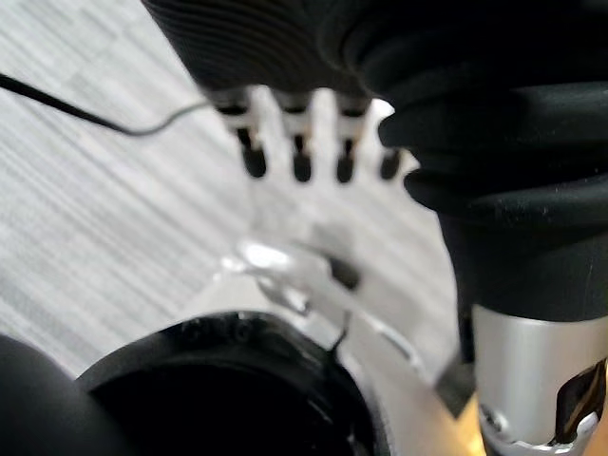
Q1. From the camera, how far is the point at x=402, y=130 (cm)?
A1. Around 6.5 centimetres.

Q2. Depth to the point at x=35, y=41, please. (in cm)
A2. I'd say 53.3 centimetres.

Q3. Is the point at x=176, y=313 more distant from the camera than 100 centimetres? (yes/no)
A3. No

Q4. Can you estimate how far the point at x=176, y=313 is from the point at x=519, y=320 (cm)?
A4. approx 58.0 centimetres

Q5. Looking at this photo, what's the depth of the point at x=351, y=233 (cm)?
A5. Roughly 59.8 centimetres from the viewpoint.

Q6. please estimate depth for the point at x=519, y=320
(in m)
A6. About 0.065 metres from the camera.

